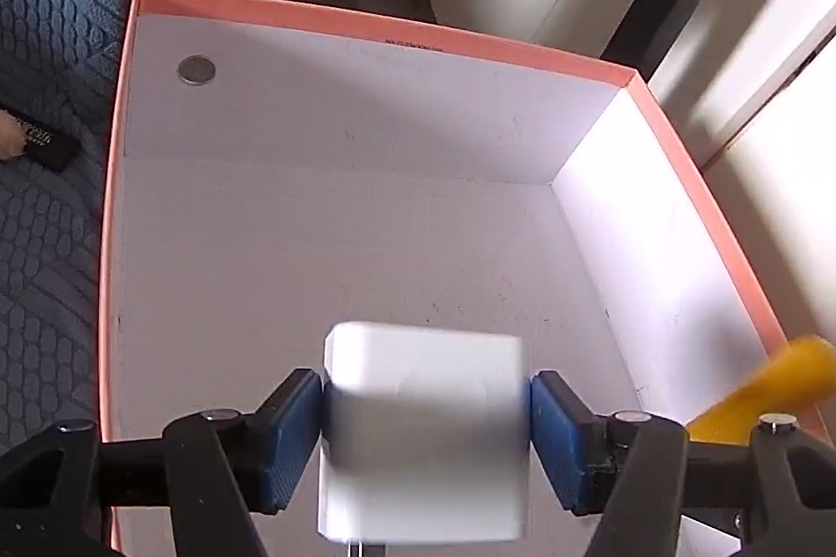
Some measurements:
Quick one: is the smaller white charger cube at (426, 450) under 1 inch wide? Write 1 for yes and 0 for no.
0

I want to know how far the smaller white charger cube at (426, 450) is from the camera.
~5.3 inches

